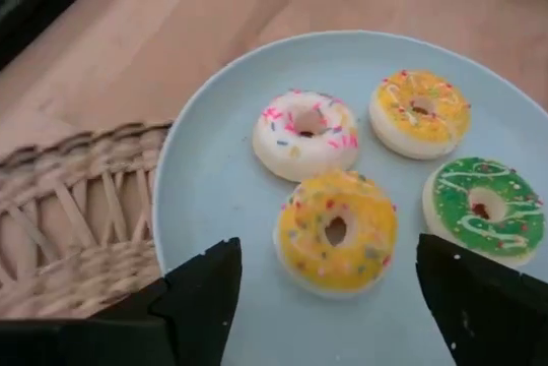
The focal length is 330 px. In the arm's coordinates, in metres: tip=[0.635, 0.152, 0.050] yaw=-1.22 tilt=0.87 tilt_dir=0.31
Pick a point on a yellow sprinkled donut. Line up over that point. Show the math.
Yellow sprinkled donut: pixel (336, 229)
Where the gripper would land: (326, 243)
Error right in the picture ≈ 0.005 m
Error up in the picture ≈ 0.007 m
Picture right, in the arm's axes = (cos(yaw), sin(yaw)) = (cos(-1.22), sin(-1.22)) = (0.344, -0.939)
Picture up, in the arm's axes = (-sin(yaw), cos(yaw)) = (0.939, 0.344)
Move = error right × picture right + error up × picture up = 0.005 × (0.344, -0.939) + 0.007 × (0.939, 0.344) = (0.008, -0.002) m
New position = tip + move = (0.635, 0.152) + (0.008, -0.002) = (0.643, 0.150) m
Distance to move = √(0.008² + (-0.002)²) = 0.008 m
Already lined up (within 0.02 m)? 0.008 < 0.02, so yes
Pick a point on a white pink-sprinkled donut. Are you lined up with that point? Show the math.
White pink-sprinkled donut: pixel (305, 132)
Where the gripper would land: (326, 243)
Error right in the picture ≈ -0.006 m
Error up in the picture ≈ 0.048 m
Picture right, in the arm's axes = (cos(yaw), sin(yaw)) = (cos(-1.22), sin(-1.22)) = (0.344, -0.939)
Picture up, in the arm's axes = (-sin(yaw), cos(yaw)) = (0.939, 0.344)
Move = error right × picture right + error up × picture up = -0.006 × (0.344, -0.939) + 0.048 × (0.939, 0.344) = (0.043, 0.022) m
New position = tip + move = (0.635, 0.152) + (0.043, 0.022) = (0.678, 0.174) m
Distance to move = √(0.043² + 0.022²) = 0.048 m
Lined up (within 0.02 m)? 0.048 ≥ 0.02, so no
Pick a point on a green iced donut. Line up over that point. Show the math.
Green iced donut: pixel (485, 207)
Where the gripper would land: (326, 243)
Error right in the picture ≈ 0.062 m
Error up in the picture ≈ 0.016 m
Picture right, in the arm's axes = (cos(yaw), sin(yaw)) = (cos(-1.22), sin(-1.22)) = (0.344, -0.939)
Picture up, in the arm's axes = (-sin(yaw), cos(yaw)) = (0.939, 0.344)
Move = error right × picture right + error up × picture up = 0.062 × (0.344, -0.939) + 0.016 × (0.939, 0.344) = (0.036, -0.053) m
New position = tip + move = (0.635, 0.152) + (0.036, -0.053) = (0.671, 0.099) m
Distance to move = √(0.036² + (-0.053)²) = 0.064 m
Already lined up (within 0.02 m)? 0.064 ≥ 0.02, so no
